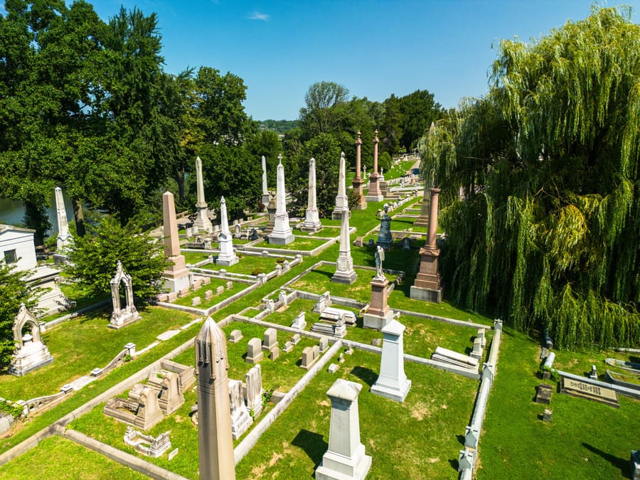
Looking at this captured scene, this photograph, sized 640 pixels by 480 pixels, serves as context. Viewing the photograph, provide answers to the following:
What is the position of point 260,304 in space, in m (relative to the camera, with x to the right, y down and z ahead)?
(-2.74, 2.99, 17.42)

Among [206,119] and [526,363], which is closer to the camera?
[526,363]

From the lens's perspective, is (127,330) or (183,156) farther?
(183,156)

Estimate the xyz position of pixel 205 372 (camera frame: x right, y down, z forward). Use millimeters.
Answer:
(-1475, 1699, 4844)

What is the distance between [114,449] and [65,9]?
29295 mm

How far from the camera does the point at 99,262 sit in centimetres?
1552

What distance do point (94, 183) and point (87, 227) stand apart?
9550 mm

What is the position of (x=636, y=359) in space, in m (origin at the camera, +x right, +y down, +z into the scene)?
(10.30, 3.89, 12.27)

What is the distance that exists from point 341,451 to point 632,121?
13.1 metres

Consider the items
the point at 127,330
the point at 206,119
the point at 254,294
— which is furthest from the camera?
the point at 206,119

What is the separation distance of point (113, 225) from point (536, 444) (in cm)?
1719

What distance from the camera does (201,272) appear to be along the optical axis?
71.1 ft

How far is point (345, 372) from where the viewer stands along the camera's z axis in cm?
1198

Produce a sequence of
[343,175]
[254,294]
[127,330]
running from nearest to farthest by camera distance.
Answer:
[127,330] < [254,294] < [343,175]

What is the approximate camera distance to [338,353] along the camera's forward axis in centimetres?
1324

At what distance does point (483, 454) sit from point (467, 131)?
12831 mm

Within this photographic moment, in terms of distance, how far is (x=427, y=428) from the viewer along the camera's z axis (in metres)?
9.52

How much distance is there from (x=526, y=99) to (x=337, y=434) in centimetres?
1309

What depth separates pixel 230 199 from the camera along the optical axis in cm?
3525

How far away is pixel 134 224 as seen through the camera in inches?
680

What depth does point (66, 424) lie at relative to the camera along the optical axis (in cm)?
957

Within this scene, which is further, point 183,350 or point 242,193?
point 242,193

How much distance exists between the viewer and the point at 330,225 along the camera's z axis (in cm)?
3300
